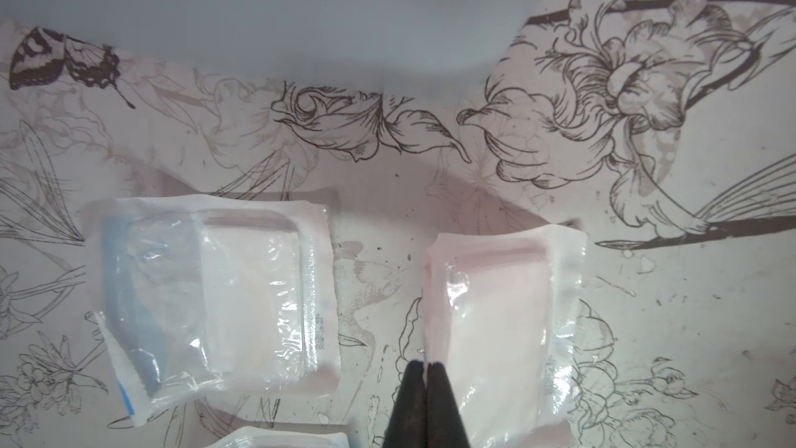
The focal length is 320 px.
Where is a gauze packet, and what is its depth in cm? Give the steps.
Pixel: (210, 273)
Edge pixels: (200, 195), (226, 389)
Apparent size = sqrt((226 - 200)**2 + (389 - 195)**2) = 196 px
Actual size ~ 9.7 cm
Depth = focal length * actual size / apparent size = 320 * 9.7 / 196 = 15.8 cm
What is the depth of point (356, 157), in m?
0.15
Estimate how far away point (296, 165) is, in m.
0.15
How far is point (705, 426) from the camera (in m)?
0.15
